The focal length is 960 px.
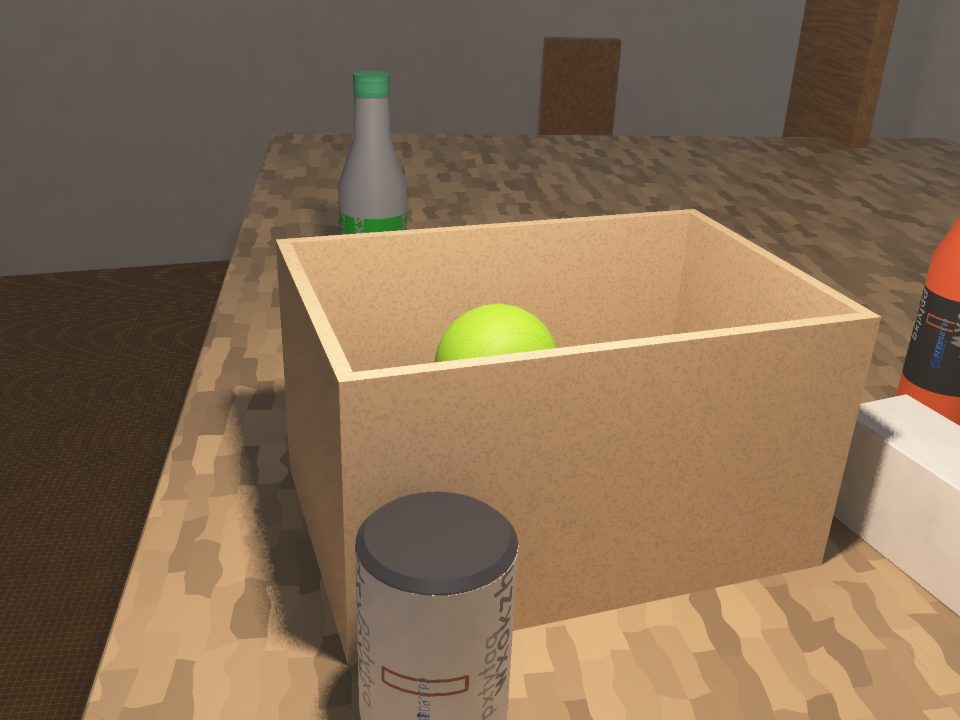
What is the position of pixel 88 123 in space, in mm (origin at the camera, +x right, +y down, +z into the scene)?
(-1268, -766, 3094)

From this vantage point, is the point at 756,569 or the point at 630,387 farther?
the point at 756,569

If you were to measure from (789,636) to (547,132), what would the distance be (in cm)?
261.4

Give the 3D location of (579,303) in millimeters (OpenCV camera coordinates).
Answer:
(71, -41, 686)

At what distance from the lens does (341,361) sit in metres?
0.451

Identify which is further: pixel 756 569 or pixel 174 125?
pixel 174 125

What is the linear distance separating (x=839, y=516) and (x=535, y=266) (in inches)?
10.43

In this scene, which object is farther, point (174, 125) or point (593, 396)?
point (174, 125)

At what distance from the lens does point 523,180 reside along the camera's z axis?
1.369m

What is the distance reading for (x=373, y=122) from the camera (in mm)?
798

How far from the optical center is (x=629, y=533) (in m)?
0.532

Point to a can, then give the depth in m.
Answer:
(435, 609), 0.405 m

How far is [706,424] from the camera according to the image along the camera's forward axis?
20.31 inches

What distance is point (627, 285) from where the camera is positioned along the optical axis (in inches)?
27.25

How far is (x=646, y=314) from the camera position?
70.9 cm

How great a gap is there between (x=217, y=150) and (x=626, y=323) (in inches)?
111.10

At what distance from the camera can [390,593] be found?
0.408 metres

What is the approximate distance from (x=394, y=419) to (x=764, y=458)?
0.223 meters
